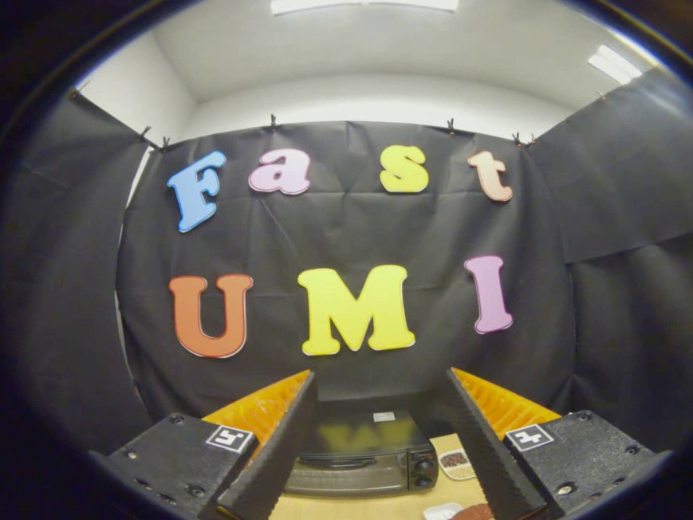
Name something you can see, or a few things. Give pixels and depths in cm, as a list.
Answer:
- black boxy toaster oven [360,460]: 31.1 cm

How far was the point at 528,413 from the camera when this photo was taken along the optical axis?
0.219 ft

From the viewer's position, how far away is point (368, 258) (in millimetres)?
818

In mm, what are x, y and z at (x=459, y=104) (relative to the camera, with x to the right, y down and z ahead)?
(634, -1116, 1166)

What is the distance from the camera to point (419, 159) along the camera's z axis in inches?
36.63

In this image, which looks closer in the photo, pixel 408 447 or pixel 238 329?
pixel 408 447

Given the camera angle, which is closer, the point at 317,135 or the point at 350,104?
the point at 317,135

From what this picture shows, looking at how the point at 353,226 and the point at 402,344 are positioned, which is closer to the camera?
the point at 402,344

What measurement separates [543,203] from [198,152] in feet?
5.103

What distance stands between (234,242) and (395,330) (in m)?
0.615

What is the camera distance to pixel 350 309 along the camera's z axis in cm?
76.5

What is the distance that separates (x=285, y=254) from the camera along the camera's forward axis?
2.637 ft

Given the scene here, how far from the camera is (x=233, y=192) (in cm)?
84.9

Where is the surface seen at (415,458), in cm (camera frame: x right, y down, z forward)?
(10.2, 39.2, 29.6)

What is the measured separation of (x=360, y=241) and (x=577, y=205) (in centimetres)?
92.8

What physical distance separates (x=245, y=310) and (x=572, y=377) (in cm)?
132.9

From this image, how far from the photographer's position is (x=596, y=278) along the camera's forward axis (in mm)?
619

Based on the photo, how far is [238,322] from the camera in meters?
0.725
